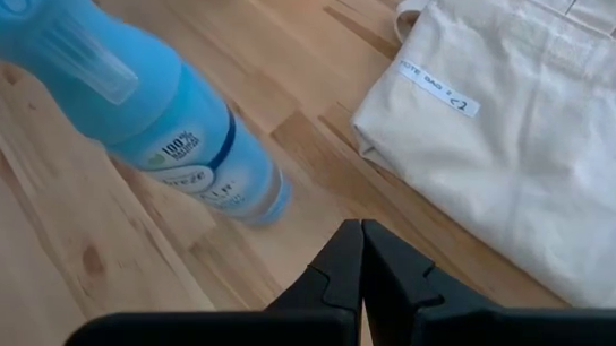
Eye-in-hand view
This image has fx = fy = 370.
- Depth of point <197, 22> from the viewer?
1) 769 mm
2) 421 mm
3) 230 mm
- 2)
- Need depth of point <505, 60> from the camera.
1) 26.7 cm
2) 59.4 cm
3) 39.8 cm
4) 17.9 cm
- 1)
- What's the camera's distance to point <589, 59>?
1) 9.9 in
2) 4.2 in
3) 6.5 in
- 1)
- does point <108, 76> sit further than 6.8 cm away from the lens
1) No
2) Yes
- 2)
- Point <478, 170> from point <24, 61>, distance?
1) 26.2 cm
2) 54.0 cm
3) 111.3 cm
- 1)
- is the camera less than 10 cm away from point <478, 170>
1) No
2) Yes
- 1)
